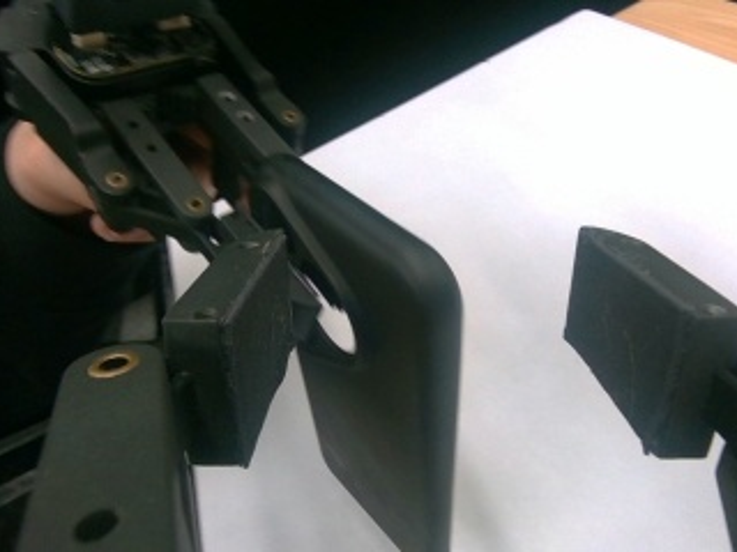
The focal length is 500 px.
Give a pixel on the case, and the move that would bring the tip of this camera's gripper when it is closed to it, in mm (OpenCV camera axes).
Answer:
(392, 380), offset (-8, 24, 35)

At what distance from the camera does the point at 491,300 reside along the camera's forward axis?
0.323 meters

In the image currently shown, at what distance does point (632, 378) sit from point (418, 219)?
0.319 meters

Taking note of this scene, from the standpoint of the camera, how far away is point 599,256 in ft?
0.312

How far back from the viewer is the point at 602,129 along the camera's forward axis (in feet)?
1.285

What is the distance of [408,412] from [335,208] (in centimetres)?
6.4

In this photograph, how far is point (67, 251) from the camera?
0.867 feet

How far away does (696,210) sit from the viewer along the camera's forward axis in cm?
31.0

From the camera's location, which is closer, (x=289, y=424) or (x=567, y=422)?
(x=567, y=422)

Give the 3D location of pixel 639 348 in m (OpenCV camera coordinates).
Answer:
(0.047, 0.013, 0.084)

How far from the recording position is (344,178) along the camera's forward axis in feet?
1.555

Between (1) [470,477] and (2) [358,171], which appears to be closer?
(1) [470,477]

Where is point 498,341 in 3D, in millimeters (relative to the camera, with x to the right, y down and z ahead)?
(80, 40, 302)

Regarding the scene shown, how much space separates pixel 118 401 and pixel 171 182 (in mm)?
109

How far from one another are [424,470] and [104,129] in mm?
144

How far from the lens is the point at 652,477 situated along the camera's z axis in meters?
0.225

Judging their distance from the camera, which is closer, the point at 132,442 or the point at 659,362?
the point at 132,442

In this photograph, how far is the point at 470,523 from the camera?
24.2 cm
